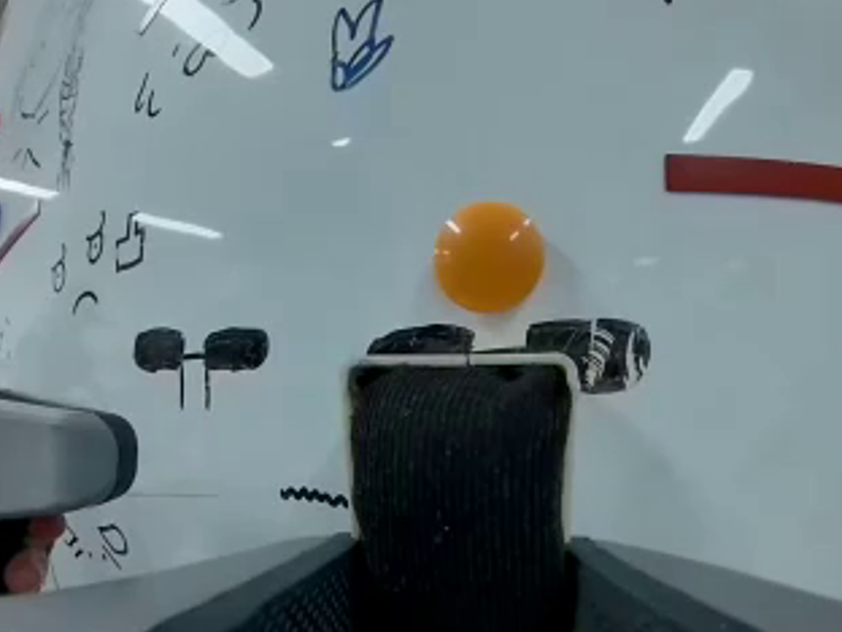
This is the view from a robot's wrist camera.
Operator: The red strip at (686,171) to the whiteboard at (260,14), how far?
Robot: They're about 17.6 cm apart.
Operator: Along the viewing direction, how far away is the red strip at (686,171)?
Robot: That's 9.8 cm.
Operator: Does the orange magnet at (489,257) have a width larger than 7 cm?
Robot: no
